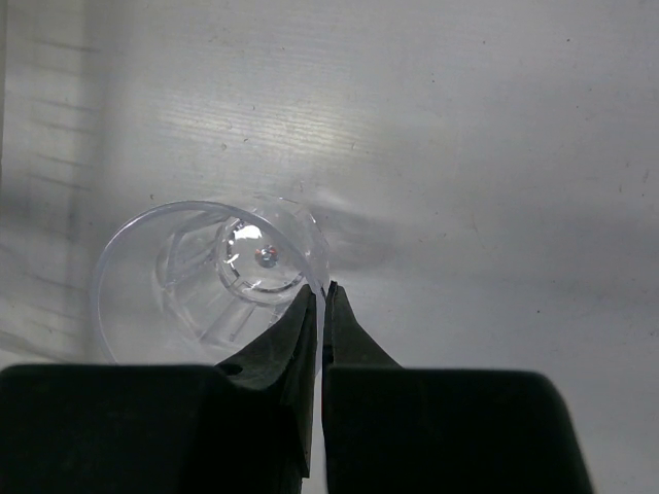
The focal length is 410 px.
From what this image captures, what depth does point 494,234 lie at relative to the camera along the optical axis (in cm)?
23.8

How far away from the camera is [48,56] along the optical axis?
279 mm

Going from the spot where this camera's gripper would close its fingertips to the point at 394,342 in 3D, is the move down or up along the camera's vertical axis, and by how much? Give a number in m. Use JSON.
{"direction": "down", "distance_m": 0.044}

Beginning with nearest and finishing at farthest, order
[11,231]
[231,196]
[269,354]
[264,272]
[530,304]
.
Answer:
[269,354] → [264,272] → [530,304] → [231,196] → [11,231]

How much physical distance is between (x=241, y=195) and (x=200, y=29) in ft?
0.354

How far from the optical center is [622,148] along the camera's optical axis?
0.219m

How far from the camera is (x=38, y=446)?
1.20 inches

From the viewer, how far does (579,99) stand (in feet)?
0.719

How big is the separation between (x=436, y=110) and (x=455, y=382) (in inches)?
8.86

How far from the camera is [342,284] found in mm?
260

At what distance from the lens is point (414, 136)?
23.9 centimetres

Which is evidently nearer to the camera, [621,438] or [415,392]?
[415,392]

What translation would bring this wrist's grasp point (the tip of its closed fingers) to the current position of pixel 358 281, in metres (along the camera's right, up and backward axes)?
(0.019, -0.005, -0.109)

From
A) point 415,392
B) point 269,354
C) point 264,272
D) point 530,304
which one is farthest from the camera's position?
point 530,304

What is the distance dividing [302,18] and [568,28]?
0.491 feet

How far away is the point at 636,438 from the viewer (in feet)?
0.784

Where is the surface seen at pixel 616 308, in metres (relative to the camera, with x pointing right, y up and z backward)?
(0.160, -0.036, -0.231)

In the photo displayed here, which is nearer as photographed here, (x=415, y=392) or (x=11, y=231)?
(x=415, y=392)

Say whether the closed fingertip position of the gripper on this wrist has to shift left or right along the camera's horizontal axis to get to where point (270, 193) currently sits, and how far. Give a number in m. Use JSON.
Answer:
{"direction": "left", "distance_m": 0.038}

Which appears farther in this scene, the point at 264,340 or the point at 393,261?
the point at 393,261

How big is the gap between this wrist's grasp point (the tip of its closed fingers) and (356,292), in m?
0.112

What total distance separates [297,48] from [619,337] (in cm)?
25.6

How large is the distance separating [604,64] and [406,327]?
18.5 centimetres

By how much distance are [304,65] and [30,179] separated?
222 millimetres

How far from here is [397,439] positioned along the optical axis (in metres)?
0.030

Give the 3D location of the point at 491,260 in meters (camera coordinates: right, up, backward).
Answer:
(0.092, -0.009, -0.240)

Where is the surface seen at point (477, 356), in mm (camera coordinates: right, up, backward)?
(86, -69, -250)
